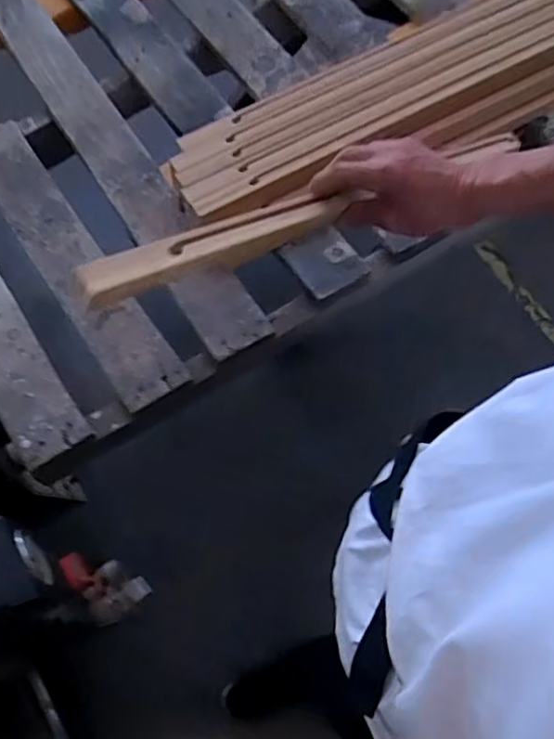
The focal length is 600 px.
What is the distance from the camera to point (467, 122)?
0.908 metres

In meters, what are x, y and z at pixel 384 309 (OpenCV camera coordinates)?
(0.259, -0.140, 1.582)

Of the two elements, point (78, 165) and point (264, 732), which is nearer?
point (78, 165)

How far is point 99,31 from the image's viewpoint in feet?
3.476

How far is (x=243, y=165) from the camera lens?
81.0 centimetres

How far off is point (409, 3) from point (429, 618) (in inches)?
42.59

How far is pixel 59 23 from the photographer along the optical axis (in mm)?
1068

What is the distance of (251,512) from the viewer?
1721 mm

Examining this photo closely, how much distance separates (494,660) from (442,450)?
0.174m

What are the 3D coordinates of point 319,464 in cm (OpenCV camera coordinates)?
(11.0, 27.7, 169.9)

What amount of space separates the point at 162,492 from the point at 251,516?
0.883 feet

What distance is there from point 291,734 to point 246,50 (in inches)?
52.51

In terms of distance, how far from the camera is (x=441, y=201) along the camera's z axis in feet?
1.802

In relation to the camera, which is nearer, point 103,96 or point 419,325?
point 103,96

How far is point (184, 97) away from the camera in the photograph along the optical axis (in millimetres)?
985

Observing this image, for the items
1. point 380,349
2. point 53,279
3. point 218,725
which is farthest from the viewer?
point 380,349

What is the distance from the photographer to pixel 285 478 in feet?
5.601

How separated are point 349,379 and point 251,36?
2.665ft

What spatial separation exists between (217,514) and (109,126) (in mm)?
1101

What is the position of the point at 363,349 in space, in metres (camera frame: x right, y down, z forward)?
(0.207, -0.040, 1.570)

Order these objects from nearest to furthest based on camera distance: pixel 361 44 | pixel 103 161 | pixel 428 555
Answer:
pixel 428 555
pixel 103 161
pixel 361 44

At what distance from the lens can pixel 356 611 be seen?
1.684ft

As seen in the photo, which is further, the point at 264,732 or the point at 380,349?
the point at 380,349
